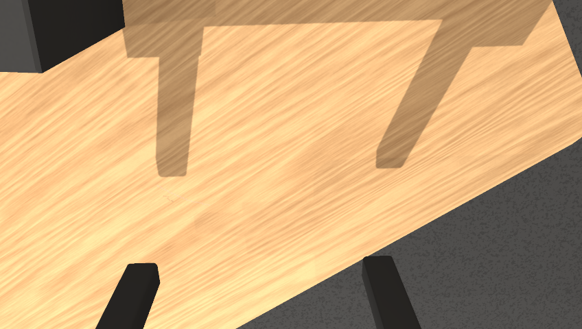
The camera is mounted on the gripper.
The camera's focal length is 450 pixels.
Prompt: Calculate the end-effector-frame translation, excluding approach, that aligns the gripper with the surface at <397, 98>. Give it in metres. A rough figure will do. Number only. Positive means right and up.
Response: (+0.05, +0.05)

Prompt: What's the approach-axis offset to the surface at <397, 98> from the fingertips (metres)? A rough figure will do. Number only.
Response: 0.03

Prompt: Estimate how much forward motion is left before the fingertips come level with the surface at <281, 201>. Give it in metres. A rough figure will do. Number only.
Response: 0.03

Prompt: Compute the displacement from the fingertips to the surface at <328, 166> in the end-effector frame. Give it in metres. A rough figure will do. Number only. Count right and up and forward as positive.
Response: (+0.03, +0.02, +0.03)

